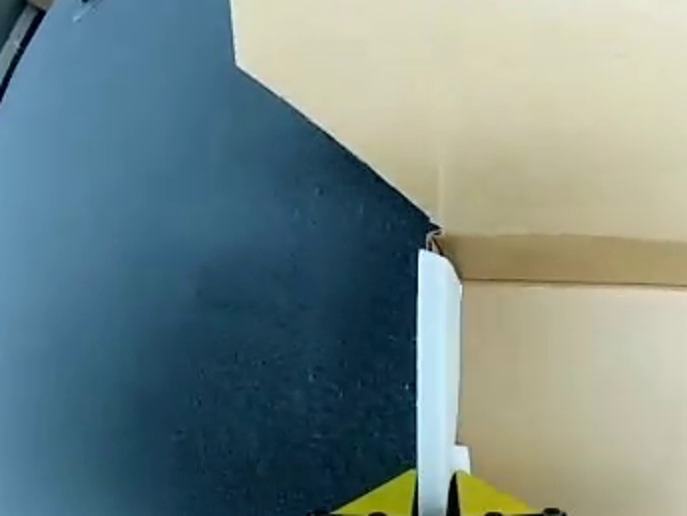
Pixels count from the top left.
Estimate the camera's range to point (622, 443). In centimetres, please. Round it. 9 cm or so.
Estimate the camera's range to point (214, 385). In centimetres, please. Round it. 14 cm or so.
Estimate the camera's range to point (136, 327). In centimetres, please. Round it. 16 cm or so.
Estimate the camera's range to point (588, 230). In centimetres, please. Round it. 9 cm or so.
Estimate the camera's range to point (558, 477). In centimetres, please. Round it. 9 cm or so.
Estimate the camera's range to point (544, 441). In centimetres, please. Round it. 10 cm or so.
